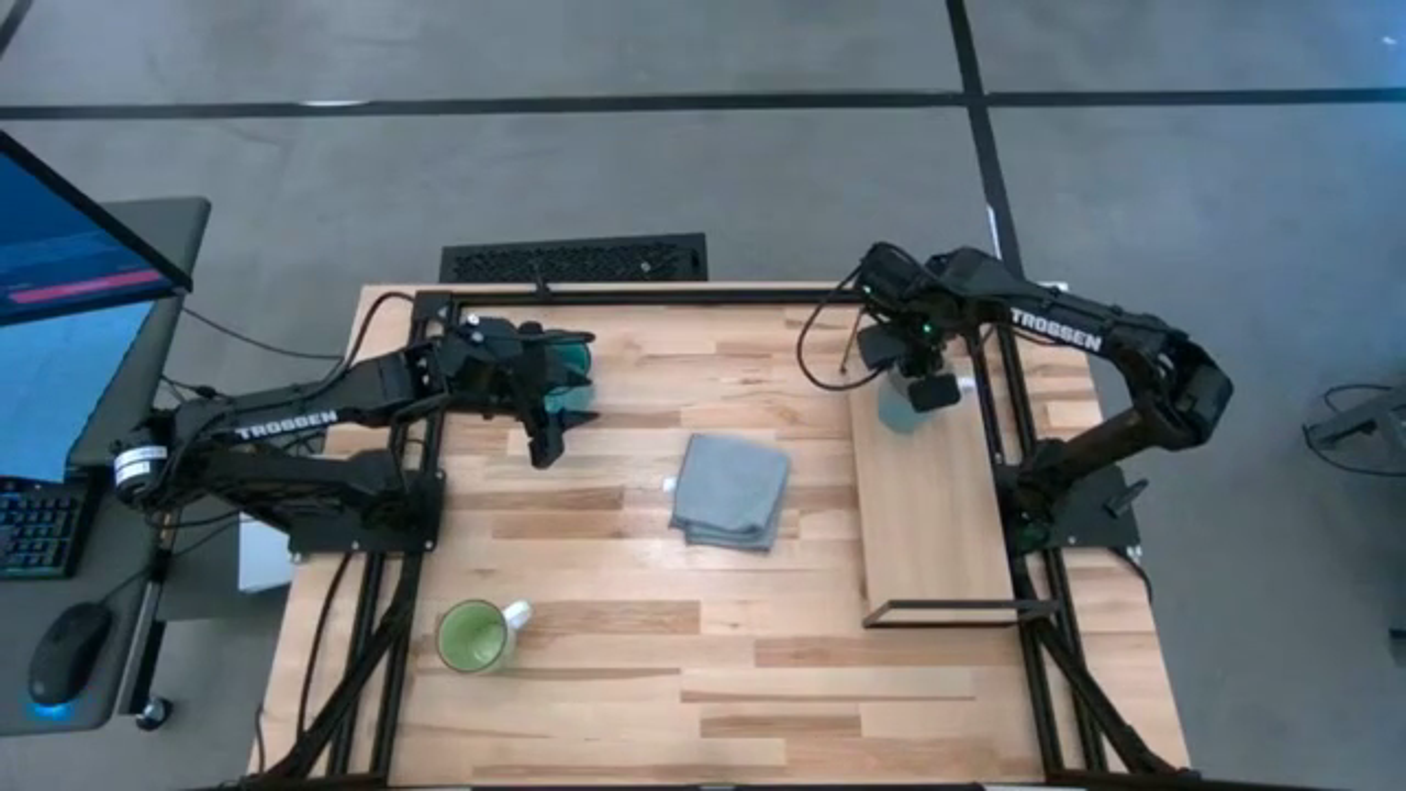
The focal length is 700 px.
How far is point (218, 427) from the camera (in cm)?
68.0
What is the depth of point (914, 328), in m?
0.85
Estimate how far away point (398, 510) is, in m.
0.93
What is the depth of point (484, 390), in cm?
80.5
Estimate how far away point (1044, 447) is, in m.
0.90
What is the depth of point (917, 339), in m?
0.86
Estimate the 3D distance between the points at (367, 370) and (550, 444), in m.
0.21
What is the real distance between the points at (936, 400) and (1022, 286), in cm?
20.9
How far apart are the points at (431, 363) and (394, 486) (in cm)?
23.6
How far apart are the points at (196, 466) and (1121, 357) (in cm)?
91.4
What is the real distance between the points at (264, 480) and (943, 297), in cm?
78.0
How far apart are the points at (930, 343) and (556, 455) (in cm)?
47.4
